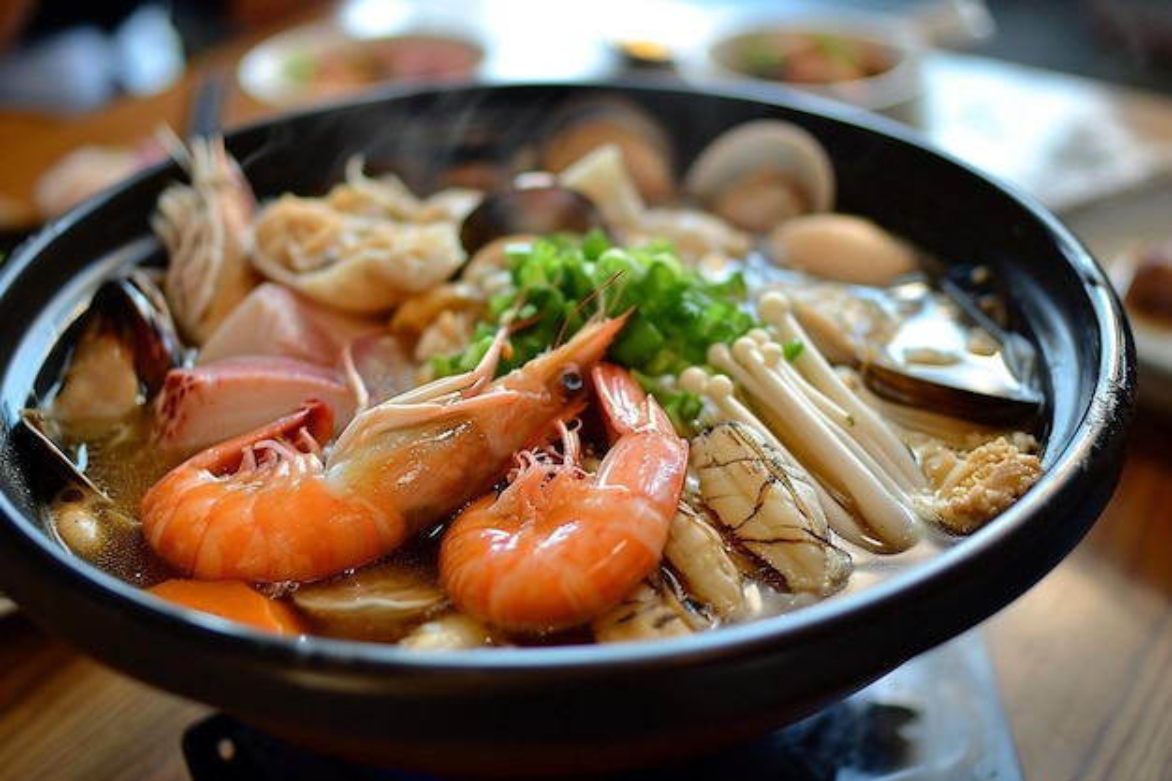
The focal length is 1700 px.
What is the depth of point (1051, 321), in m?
0.43
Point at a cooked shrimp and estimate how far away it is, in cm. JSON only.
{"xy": [362, 471], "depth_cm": 38.4}
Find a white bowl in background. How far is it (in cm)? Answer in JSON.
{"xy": [822, 45], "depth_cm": 72.3}
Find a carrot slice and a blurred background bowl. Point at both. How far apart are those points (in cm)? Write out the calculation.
Carrot slice: at (231, 604), depth ~ 36.7 cm
Blurred background bowl: at (352, 62), depth ~ 75.7 cm
Gap across the image ~ 19.4 cm
Depth gap = 75.7 - 36.7 = 39.0 cm
Distance = sqrt(gap across the image**2 + depth gap**2) = sqrt(19.4**2 + 39.0**2) = 43.6 cm
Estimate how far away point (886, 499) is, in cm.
39.5
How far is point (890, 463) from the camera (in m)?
0.41
